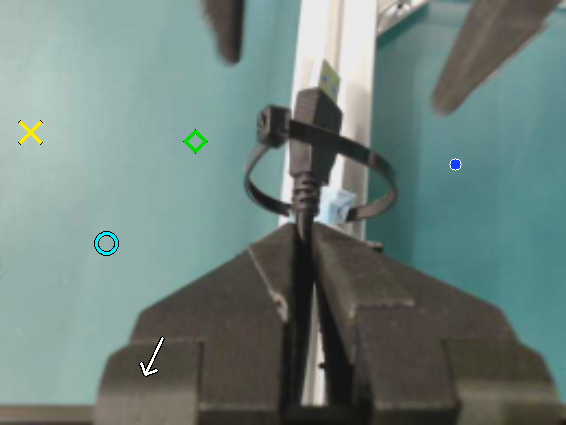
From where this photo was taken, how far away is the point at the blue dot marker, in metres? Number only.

0.228

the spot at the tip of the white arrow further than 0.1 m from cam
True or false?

False

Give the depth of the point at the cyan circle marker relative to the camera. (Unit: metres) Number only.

0.214

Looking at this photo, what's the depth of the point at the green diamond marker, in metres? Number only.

0.227

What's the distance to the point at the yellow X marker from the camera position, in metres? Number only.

0.228

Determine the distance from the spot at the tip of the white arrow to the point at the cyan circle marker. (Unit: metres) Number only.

0.152

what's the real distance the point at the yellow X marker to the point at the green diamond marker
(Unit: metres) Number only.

0.065

